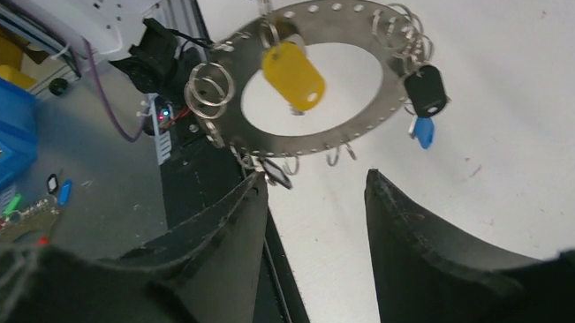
Operator: If the yellow key located at 294,77 tows the small dark key located at 424,84 behind it, which way is the pair heading in the image, right or left?
Robot: Left.
Operator: In the camera view, does sliding the small dark key located at 424,84 toward the yellow key located at 294,77 mean moving it right or left?
Robot: Left.
